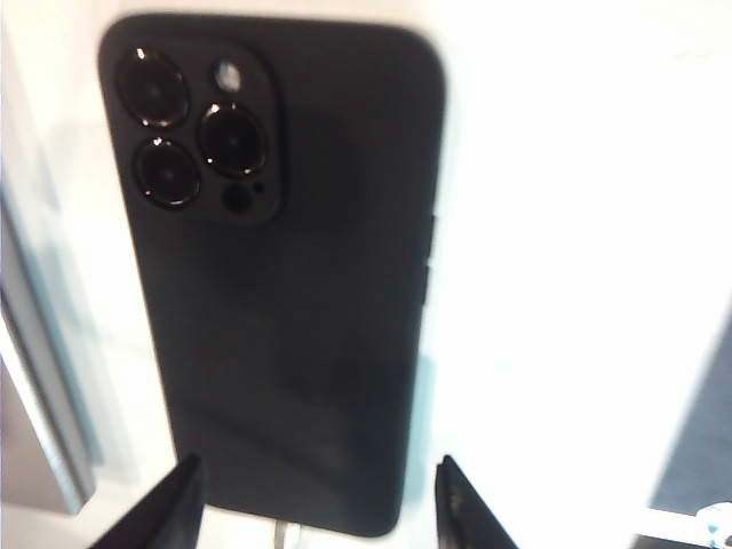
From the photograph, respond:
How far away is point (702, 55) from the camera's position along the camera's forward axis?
0.099 m

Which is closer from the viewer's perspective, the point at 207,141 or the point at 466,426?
the point at 207,141

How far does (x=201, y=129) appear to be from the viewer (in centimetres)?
11.9

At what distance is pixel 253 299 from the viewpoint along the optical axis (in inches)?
5.34

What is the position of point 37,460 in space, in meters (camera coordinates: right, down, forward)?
(-0.118, 0.066, 0.184)

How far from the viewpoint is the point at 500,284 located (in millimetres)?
133

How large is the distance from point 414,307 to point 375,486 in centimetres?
6.9

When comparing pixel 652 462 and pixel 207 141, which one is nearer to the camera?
pixel 207 141

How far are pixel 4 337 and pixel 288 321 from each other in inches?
3.55

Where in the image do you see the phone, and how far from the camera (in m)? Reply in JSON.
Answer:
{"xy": [287, 310], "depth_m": 0.135}

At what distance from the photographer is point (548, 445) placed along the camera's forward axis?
0.516 ft

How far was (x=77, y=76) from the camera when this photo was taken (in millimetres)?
129

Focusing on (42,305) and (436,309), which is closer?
(436,309)

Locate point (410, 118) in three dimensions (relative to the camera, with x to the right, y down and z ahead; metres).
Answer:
(0.008, -0.032, 0.107)

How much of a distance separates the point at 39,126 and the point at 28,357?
0.072 m

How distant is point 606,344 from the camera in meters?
0.136

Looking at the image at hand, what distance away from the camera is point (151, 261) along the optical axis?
0.456 ft

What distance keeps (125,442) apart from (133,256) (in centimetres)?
8.4
